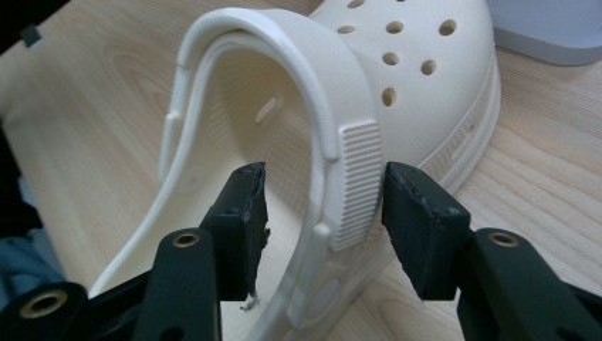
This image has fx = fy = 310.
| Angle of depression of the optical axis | 59° |
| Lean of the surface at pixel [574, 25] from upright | 89° |
